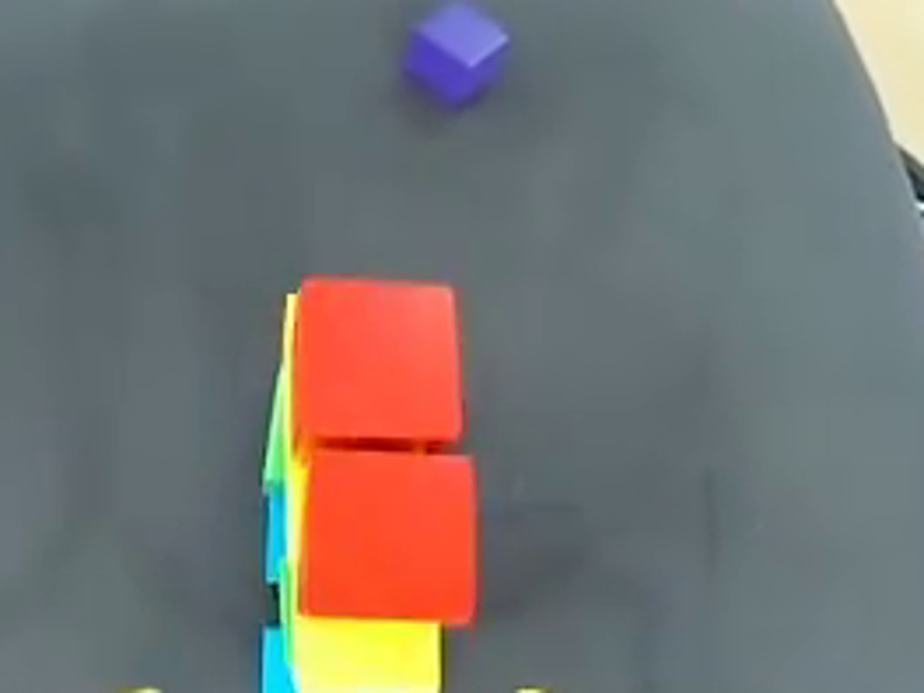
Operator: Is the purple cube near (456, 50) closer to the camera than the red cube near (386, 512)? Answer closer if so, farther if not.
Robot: farther
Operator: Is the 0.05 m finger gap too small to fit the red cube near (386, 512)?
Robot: no
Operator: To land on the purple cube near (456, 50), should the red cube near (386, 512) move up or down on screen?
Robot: up
